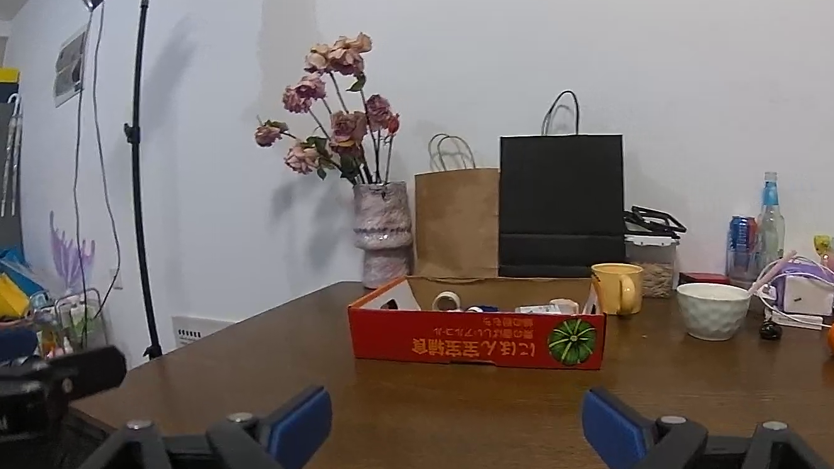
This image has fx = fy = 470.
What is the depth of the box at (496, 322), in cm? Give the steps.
True size: about 32.3 cm
Endpoints: (349, 320), (604, 324)
Apparent size = sqrt((604 - 349)^2 + (324 - 320)^2) = 255 px
Distance from the camera = focal length * true size / apparent size = 470 * 32.3 / 255 = 59.5 cm
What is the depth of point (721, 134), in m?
0.874
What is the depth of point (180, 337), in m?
1.462
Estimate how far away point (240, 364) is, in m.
0.599
